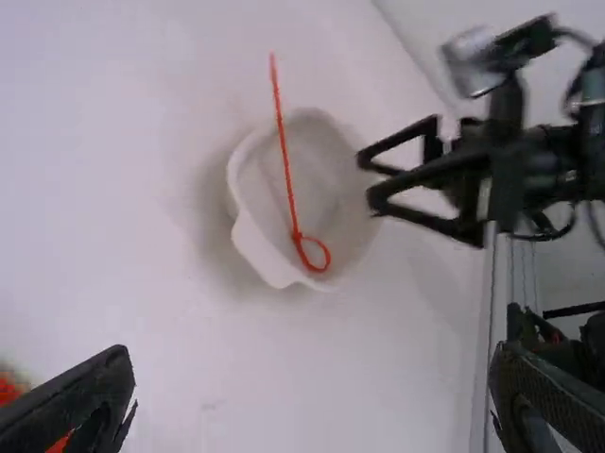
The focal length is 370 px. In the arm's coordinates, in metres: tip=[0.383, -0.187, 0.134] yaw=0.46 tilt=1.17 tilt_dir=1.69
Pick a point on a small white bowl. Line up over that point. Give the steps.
Small white bowl: at (328, 181)
Going straight down, the gripper lands at: (128, 423)
Error right in the image ≈ 0.148 m
Error up in the image ≈ 0.251 m
Image right, in the arm's axes = (cos(yaw), sin(yaw)) = (cos(0.46), sin(0.46)) = (0.896, 0.444)
Image up, in the arm's axes = (-sin(yaw), cos(yaw)) = (-0.444, 0.896)
Move = error right × image right + error up × image up = 0.148 × (0.896, 0.444) + 0.251 × (-0.444, 0.896) = (0.021, 0.291) m
Target = tip + move = (0.383, -0.187) + (0.021, 0.291) = (0.404, 0.104) m
Length of the move = √(0.021² + 0.291²) = 0.292 m
Lined up to begin with (within 0.02 m)? 0.292 ≥ 0.02, so no
